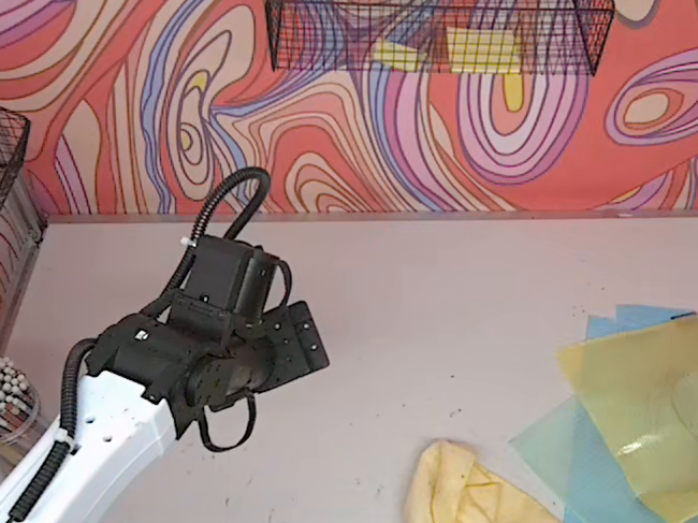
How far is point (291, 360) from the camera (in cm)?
70.6
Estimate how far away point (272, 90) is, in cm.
110.4
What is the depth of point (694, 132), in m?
1.159
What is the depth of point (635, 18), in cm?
102.7
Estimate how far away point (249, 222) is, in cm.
69.3
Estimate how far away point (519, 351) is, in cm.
106.9
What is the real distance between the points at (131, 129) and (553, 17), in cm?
61.1
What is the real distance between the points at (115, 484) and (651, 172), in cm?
97.9
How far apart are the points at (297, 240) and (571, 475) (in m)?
0.559
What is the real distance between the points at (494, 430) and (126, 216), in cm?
67.8
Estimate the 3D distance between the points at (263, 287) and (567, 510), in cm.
50.9
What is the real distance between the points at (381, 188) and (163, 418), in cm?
77.3
